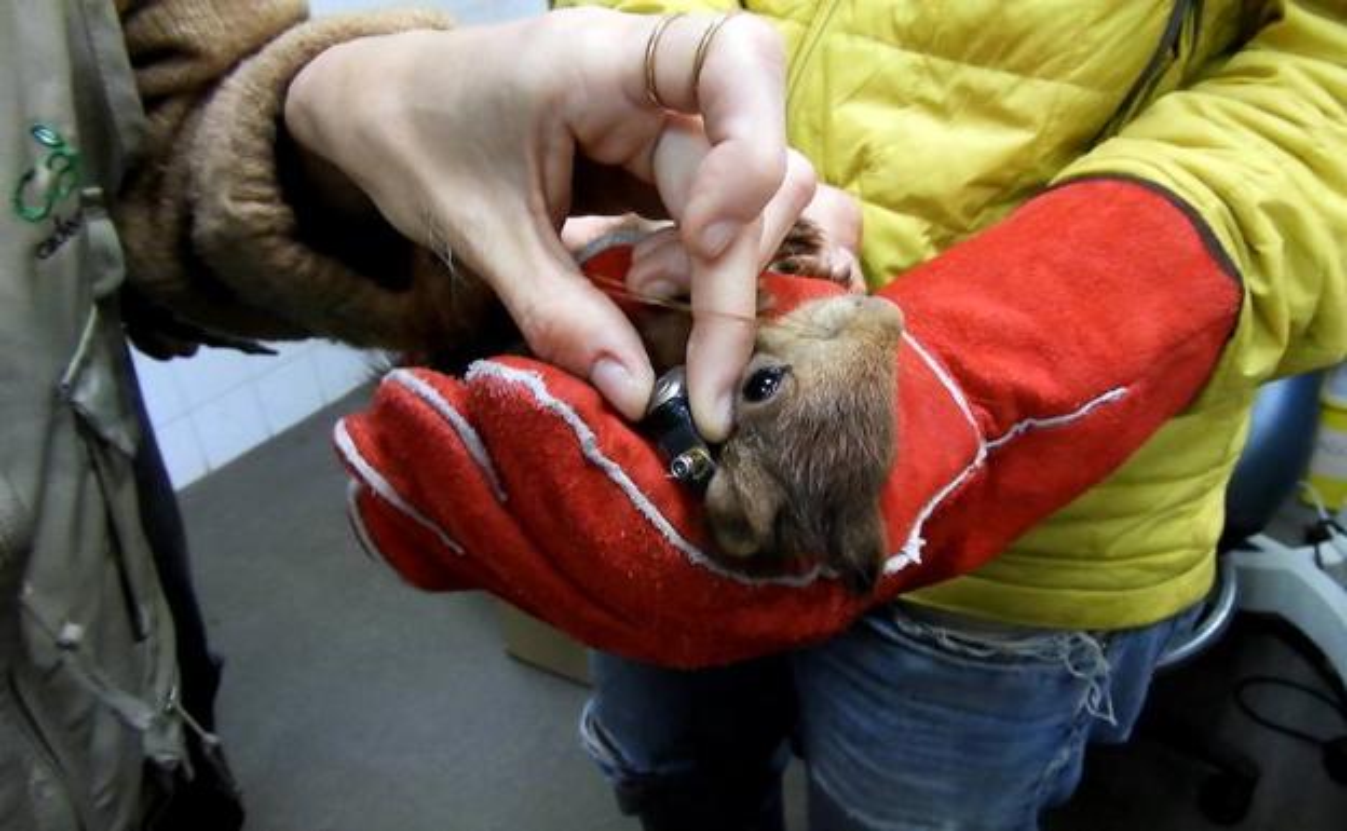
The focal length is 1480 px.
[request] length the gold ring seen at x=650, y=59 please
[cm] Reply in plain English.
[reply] I'd say 2.0 centimetres.
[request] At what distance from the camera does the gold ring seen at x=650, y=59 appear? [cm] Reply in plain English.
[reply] Around 33.7 centimetres.
